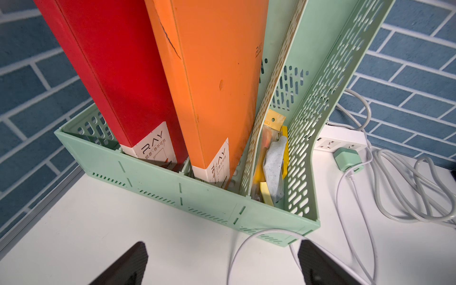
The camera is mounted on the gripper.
To get the tool pointing straight at the orange folder at (209, 34), which way do I go and by how much? Answer: 1.1 cm left; 10.9 cm up.
how far do the fingers have to go forward to get to the orange folder at (209, 34) Answer: Around 9.0 cm.
